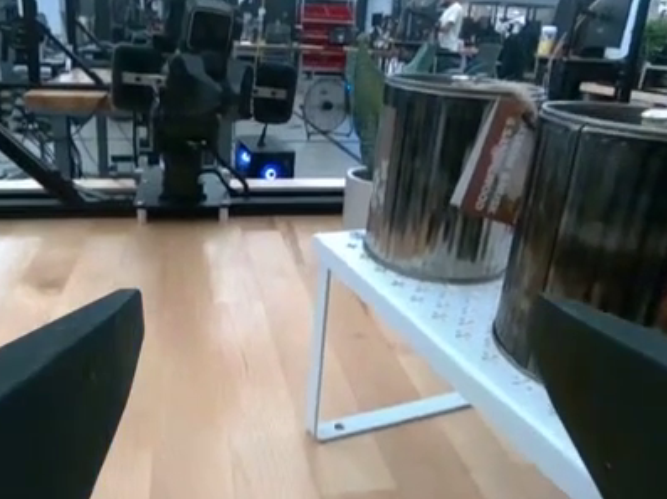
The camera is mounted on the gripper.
From the fingertips, the distance to the metal can seen at <657, 200> comes to 10.6 cm.
